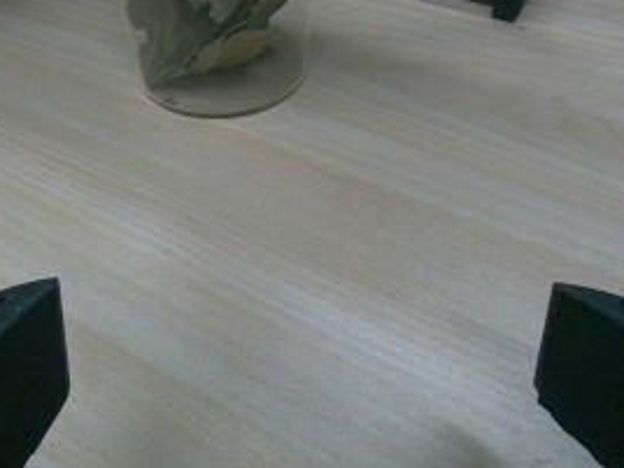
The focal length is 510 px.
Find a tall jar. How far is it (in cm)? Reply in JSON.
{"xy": [217, 33], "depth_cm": 15.7}
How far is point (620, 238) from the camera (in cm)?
14.0
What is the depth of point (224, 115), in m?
0.176
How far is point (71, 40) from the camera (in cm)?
20.9
